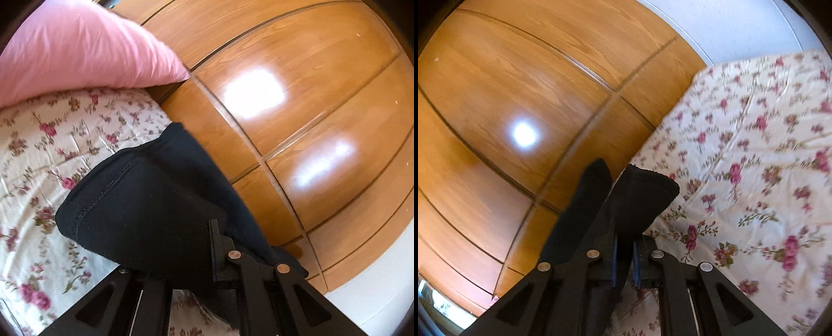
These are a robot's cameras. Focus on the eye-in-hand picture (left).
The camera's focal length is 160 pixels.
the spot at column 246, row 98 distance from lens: 17 inches.
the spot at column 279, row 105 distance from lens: 17 inches.
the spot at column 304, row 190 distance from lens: 20 inches.
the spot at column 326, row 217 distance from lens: 20 inches.
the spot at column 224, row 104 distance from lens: 18 inches.
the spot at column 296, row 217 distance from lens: 21 inches.
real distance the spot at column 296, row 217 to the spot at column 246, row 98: 19 inches.
